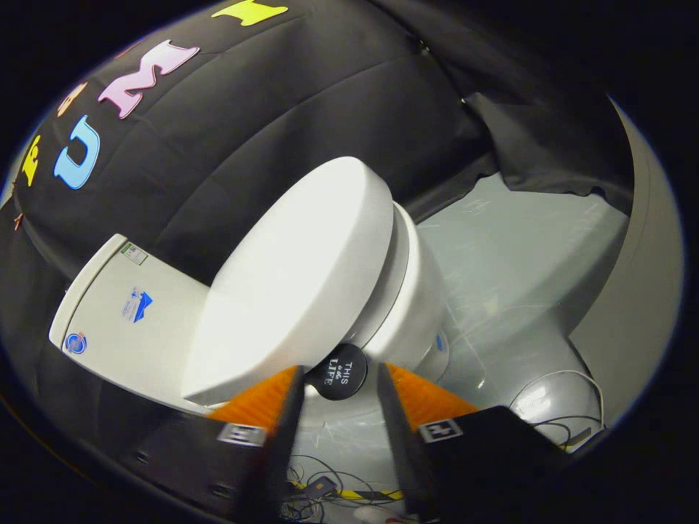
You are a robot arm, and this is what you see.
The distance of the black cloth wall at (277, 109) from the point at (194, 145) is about twenty-eight centimetres.
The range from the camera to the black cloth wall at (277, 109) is fifty-two centimetres.
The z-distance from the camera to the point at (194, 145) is fifty centimetres.
